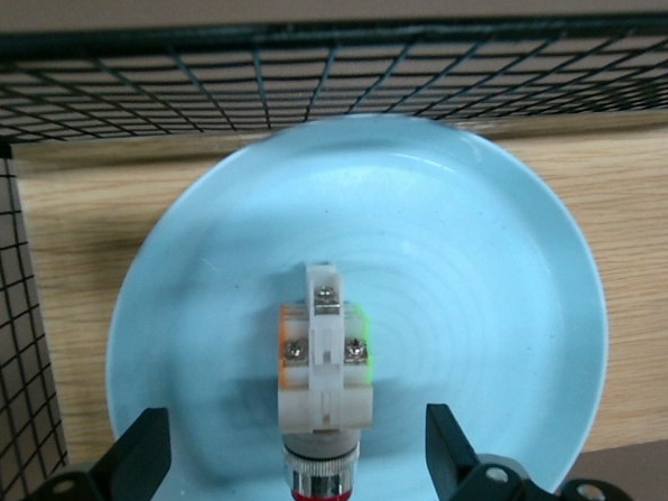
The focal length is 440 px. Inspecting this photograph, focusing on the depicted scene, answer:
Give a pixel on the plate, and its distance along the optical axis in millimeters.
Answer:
[491,270], 175 millimeters

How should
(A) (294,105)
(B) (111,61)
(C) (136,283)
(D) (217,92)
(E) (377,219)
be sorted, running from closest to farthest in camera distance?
(B) (111,61), (D) (217,92), (A) (294,105), (C) (136,283), (E) (377,219)

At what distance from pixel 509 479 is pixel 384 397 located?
0.080 meters

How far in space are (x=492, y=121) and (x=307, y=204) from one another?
7.9 cm

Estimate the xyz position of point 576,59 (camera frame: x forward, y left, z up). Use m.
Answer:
(0.091, -0.051, 0.040)

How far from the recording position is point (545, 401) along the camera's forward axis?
7.21 inches

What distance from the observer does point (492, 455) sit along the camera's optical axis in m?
0.177

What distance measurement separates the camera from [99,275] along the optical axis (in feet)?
0.515

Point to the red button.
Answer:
(321, 364)

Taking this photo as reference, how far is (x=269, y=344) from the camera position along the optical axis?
16.8cm

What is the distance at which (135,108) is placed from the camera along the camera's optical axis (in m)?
0.109

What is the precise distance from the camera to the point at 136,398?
152 millimetres

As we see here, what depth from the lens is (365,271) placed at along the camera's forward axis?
169 millimetres

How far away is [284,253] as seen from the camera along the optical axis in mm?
162

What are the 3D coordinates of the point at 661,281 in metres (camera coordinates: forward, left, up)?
(0.193, -0.145, -0.014)

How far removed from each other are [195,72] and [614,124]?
0.170m

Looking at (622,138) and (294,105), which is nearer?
(294,105)

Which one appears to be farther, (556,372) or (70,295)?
(556,372)

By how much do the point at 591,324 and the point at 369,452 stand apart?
0.103 metres
